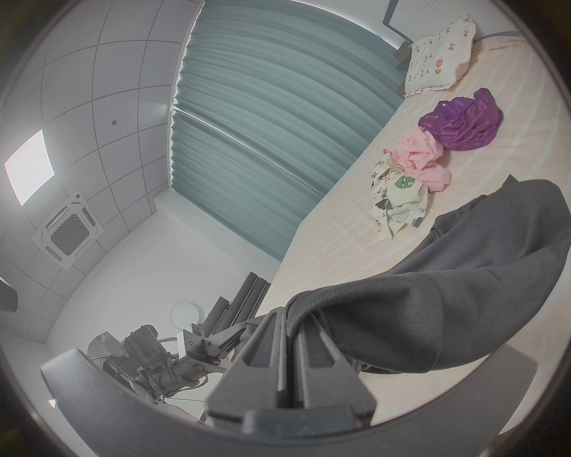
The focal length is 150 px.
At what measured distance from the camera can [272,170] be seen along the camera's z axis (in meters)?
1.832

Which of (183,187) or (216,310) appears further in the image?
(183,187)

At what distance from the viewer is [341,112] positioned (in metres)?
1.190

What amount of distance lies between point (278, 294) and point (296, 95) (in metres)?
1.726

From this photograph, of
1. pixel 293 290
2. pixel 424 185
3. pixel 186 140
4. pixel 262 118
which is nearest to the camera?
pixel 424 185

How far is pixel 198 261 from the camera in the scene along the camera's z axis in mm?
2548

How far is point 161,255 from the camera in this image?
2280 millimetres

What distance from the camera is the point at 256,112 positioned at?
1426 millimetres

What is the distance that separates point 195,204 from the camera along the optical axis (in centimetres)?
279.5

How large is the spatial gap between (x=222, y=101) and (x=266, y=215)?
1.670 meters

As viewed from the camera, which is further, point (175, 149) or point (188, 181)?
point (188, 181)

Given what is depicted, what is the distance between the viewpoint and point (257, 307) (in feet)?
7.632

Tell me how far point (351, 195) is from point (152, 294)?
3.010 metres

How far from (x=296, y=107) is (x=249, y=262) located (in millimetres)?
2415

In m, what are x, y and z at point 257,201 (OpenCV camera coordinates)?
(-0.406, -0.402, 2.251)

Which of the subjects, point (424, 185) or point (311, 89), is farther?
point (311, 89)

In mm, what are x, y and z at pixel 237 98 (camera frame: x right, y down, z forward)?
(-536, -1460, 1362)

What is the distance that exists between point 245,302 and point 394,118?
2.804m

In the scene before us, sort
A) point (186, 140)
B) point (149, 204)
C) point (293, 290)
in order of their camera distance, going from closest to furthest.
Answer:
1. point (293, 290)
2. point (186, 140)
3. point (149, 204)

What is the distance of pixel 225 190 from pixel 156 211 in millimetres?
1799

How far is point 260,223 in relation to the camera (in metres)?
2.526

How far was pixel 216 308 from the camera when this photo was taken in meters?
2.043

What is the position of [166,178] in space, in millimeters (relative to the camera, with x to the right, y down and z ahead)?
(-2339, -988, 2485)
